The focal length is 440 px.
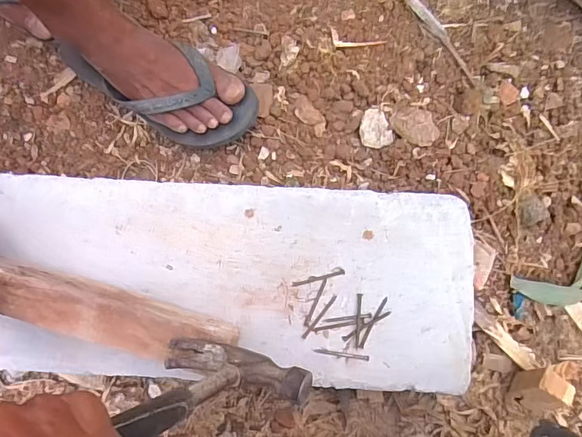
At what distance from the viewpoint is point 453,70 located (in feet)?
1.85

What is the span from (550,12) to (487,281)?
0.34 m

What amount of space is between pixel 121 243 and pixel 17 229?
10.7 centimetres

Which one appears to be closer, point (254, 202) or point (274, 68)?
point (254, 202)

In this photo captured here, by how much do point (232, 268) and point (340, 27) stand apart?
1.145 ft

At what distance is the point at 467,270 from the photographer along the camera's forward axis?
0.44 meters

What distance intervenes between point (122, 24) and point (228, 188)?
0.647 feet

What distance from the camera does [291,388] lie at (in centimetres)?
32.4

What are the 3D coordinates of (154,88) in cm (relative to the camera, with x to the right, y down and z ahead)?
(-15.2, -14.5, 49.6)

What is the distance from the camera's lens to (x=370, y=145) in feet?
1.77

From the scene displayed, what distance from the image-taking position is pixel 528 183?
0.52 meters

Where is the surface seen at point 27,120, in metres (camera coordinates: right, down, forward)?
(-0.328, -0.122, 0.552)

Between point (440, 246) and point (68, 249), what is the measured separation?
373 millimetres

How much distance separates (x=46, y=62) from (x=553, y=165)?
64.5 cm

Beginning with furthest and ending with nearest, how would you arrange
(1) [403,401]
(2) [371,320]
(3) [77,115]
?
(3) [77,115] > (1) [403,401] > (2) [371,320]

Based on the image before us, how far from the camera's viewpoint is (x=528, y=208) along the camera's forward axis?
524 millimetres

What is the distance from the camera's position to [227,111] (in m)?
0.51

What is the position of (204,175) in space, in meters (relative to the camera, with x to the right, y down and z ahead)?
(-0.109, -0.053, 0.555)

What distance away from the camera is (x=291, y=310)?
1.424 feet

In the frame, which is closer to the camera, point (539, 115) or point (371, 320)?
point (371, 320)

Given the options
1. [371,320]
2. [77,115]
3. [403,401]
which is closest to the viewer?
[371,320]

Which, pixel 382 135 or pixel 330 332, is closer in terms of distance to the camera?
pixel 330 332

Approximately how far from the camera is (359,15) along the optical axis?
57.8 cm
